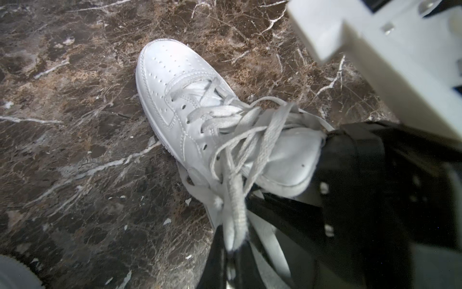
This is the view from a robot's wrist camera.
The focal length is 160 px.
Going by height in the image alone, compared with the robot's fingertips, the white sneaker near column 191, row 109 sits higher.
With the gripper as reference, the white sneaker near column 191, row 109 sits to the left.
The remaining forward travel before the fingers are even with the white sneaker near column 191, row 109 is 83 millimetres.
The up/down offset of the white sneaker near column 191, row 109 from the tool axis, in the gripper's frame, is 44 millimetres up.
